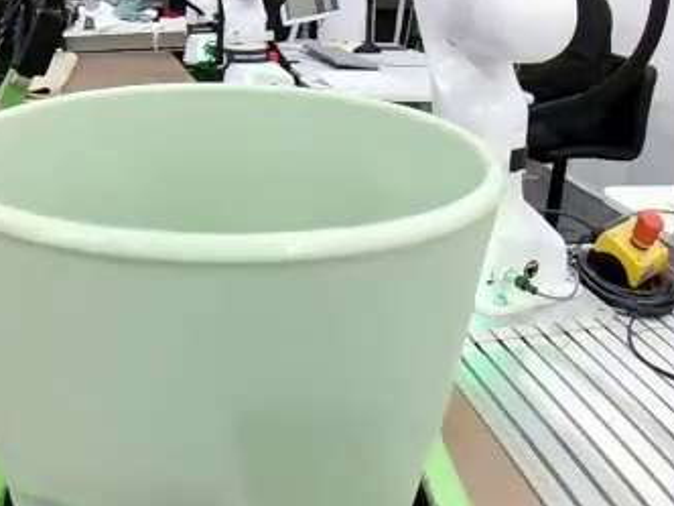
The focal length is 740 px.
From the viewpoint of this shot, is the close tumbler at (218, 370) under 37 millimeters away?
A) No
B) Yes

A

How far do you reckon the spot at pixel (230, 147) is from the close tumbler at (218, 370)?
A) 125 millimeters
B) 222 millimeters
C) 71 millimeters

C

i need the depth for the spot at pixel (573, 330)
A) 1700 millimeters
B) 413 millimeters
C) 203 millimeters
D) 838 millimeters

D

The spot at pixel (506, 307) is it farther from camera than the spot at pixel (82, 248)?
A) Yes
B) No

A

How far away does the spot at pixel (256, 74) sit from the point where this was shot?
A) 1811 millimeters
B) 3723 millimeters
C) 15730 millimeters
D) 7653 millimeters

A

Identify the one closer to the camera: the spot at pixel (33, 232) or the spot at pixel (230, 147).
A) the spot at pixel (33, 232)
B) the spot at pixel (230, 147)

A

Please tell me the depth of the spot at pixel (478, 210) as seen from the camera.
A) 48 millimeters
B) 84 millimeters
C) 262 millimeters
D) 148 millimeters

B

Find the real distance, not the image one, between the spot at pixel (33, 232) and the spot at pixel (256, 74).
A) 13348 millimeters
B) 3520 millimeters
C) 1808 millimeters
D) 6855 millimeters

C

